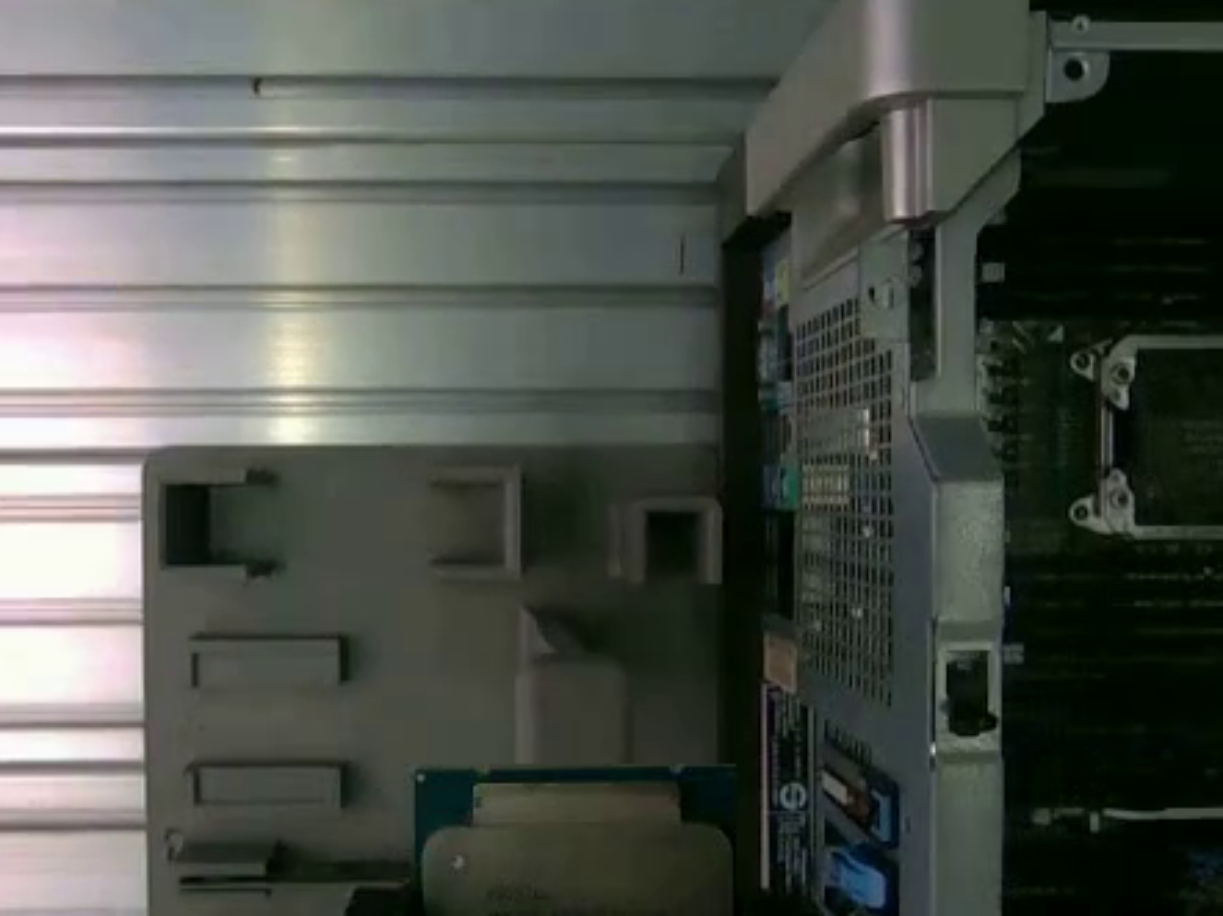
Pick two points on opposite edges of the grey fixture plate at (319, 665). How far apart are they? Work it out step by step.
Physical size ≈ 21.3 cm
Edge pixels: (148, 725), (715, 725)
Apparent size = 715 - 148 = 567 px
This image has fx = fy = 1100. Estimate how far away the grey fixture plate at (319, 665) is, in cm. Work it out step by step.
Distance from the camera = focal length * physical size / apparent size = 1100 * 21.3 / 567 = 41.3 cm
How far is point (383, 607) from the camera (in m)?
0.410
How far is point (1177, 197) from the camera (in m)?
0.401
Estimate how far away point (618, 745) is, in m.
0.274
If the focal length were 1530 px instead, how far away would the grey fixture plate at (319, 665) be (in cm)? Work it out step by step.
Distance from the camera = focal length * physical size / apparent size = 1530 * 21.3 / 567 = 57.5 cm
